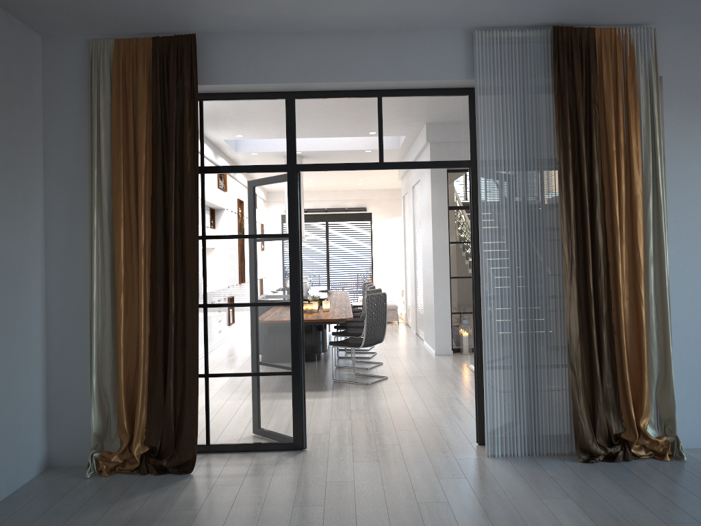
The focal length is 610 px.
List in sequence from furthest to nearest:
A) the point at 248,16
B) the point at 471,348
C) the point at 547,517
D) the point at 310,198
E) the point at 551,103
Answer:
the point at 310,198
the point at 471,348
the point at 551,103
the point at 248,16
the point at 547,517

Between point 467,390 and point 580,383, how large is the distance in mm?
2390

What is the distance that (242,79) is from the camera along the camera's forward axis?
14.4ft

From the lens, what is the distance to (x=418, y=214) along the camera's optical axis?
414 inches

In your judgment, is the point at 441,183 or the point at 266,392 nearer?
the point at 266,392

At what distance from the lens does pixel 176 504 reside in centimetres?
359

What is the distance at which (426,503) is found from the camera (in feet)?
11.5

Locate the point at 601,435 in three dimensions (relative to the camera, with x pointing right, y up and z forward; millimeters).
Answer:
(1733, -1304, 4191)

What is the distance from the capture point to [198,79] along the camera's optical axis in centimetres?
438

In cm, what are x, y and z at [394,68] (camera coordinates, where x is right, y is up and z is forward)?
(32, 130, 440)

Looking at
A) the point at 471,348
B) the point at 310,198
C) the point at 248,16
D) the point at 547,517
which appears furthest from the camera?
the point at 310,198

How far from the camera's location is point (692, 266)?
4.40 metres

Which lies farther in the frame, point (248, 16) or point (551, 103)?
point (551, 103)

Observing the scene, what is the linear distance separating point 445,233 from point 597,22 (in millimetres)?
4674

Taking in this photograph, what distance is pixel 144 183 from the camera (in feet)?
14.0

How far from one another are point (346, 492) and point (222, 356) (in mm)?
1441

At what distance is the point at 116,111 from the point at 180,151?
543 millimetres

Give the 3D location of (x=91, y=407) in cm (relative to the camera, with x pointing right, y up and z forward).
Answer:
(-178, -110, 418)

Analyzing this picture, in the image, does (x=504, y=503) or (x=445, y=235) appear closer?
(x=504, y=503)

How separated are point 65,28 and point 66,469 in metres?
3.08

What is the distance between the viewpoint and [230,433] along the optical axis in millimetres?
4549

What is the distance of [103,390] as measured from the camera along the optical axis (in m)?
4.26

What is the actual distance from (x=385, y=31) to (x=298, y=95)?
79 centimetres
